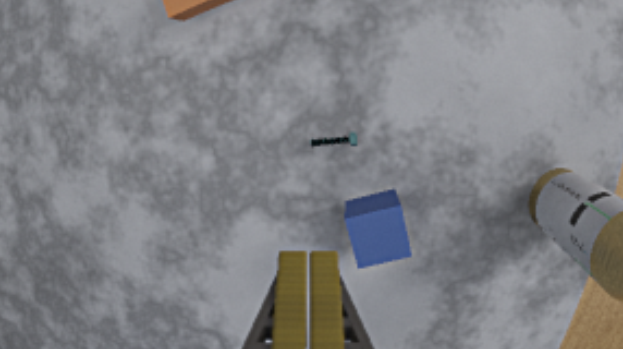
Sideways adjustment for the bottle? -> 17.2 cm to the right
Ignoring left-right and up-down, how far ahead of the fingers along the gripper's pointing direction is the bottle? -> 5.8 cm
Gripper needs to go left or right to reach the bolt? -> Right
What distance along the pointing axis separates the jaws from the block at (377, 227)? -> 13.9 cm
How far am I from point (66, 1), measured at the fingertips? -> 33.0 cm
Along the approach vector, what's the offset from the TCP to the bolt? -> 19.0 cm
